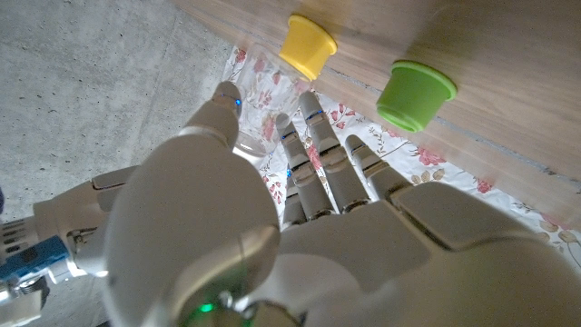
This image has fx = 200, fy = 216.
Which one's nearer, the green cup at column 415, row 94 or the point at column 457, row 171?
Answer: the green cup at column 415, row 94
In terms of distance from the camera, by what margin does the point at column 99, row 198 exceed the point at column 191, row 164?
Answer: about 12.3 cm
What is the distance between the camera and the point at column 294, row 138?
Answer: about 14.8 cm
